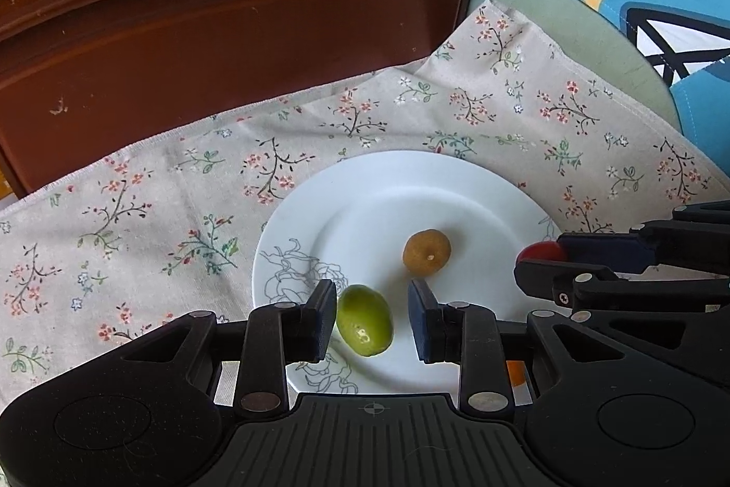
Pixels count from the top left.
To swap the places of the red fruit near (543, 249) and the brown fruit near (427, 249), which way in the image must the red fruit near (543, 249) move, left or right?
Left.
If the red fruit near (543, 249) and the green fruit near (373, 339) were accidentally swapped, on which side of the red fruit near (543, 249) would the green fruit near (373, 339) then be, left or right?
Right.
